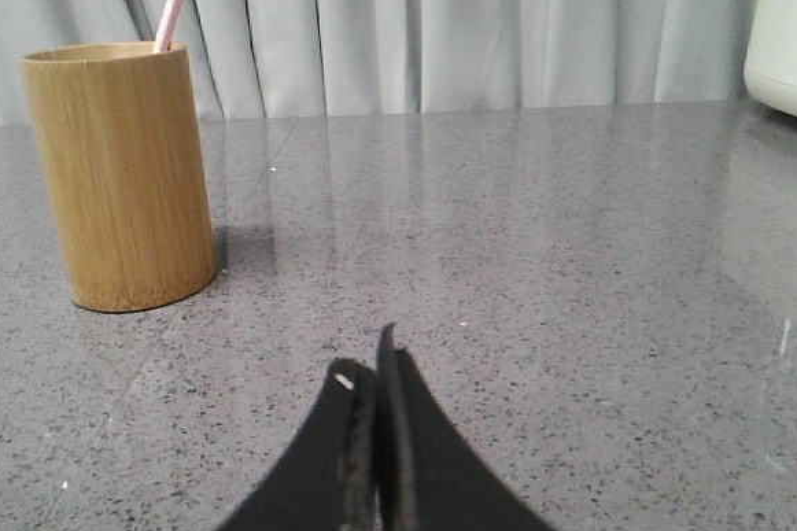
Question: How far away does the bamboo holder at (125, 177) sit from the point where this was shot? Tell me briefly.
Answer: It's roughly 13.1 in from the lens.

Question: The bamboo holder at (125, 177) — how long is it? Tell me briefly.
Answer: close to 5.9 in

